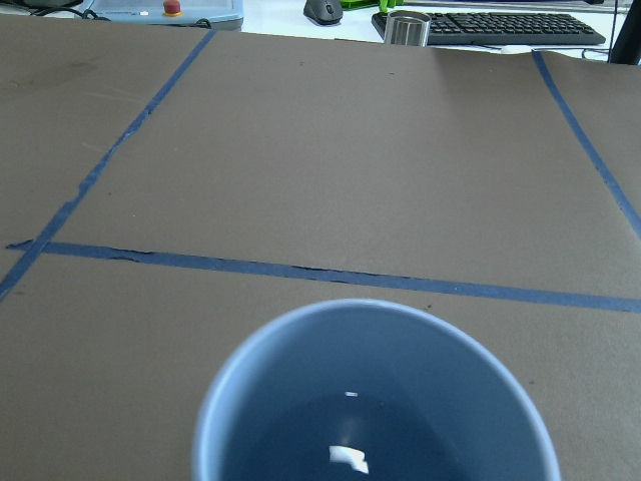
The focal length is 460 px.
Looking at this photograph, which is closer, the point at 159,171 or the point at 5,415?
the point at 5,415

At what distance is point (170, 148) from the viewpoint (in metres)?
0.380

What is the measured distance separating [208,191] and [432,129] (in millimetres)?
212

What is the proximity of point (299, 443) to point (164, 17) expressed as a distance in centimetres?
81.5

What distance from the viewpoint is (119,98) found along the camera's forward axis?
0.439 meters

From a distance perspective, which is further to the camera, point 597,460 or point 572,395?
point 572,395

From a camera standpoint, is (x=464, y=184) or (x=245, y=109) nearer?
(x=464, y=184)

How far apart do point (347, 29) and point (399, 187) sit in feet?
2.148

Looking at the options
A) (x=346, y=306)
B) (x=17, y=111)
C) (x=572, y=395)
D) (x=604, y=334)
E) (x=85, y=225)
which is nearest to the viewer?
(x=346, y=306)

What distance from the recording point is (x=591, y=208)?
1.138ft

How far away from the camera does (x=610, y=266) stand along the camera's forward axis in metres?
0.301

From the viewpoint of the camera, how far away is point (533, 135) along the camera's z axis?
42.5cm

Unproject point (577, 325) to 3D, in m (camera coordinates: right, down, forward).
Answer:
(0.145, 0.049, 0.263)

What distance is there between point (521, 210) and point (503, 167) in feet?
0.185

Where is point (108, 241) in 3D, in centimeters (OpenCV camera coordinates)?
(-13.6, 0.1, 29.6)

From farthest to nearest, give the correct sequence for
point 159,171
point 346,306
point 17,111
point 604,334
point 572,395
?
point 17,111, point 159,171, point 604,334, point 572,395, point 346,306

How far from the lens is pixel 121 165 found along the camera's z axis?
35.8cm

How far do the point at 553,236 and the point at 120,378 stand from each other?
0.929 ft

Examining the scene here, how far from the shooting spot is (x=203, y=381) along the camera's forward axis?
226 millimetres

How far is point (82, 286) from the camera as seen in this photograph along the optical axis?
10.48 inches

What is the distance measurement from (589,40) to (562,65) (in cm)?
45.4

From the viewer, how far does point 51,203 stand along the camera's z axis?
12.60 inches

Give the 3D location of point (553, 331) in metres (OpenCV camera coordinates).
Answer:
(0.130, 0.052, 0.259)
